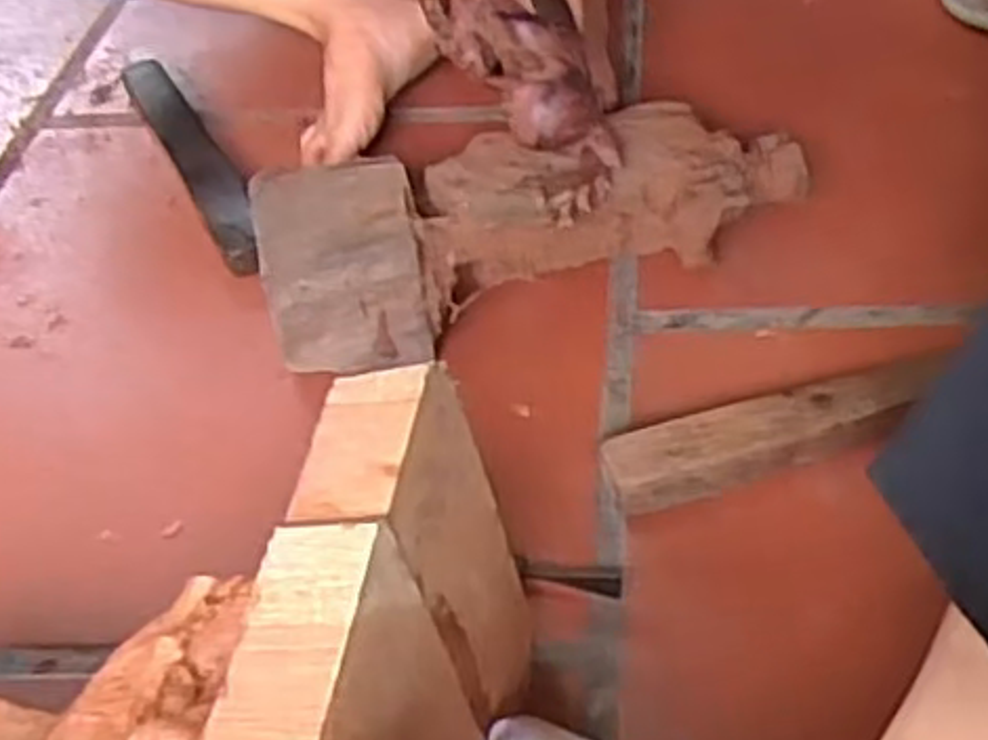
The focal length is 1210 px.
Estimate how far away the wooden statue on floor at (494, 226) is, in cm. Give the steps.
Opposite edges: (261, 283), (809, 180)
Physical size ≈ 38.4 cm
Size in the image = √((809 − 261)² + (283 − 180)²) = 558 px
Depth = focal length × physical size / size in the image = 1210 × 38.4 / 558 = 83.3 cm
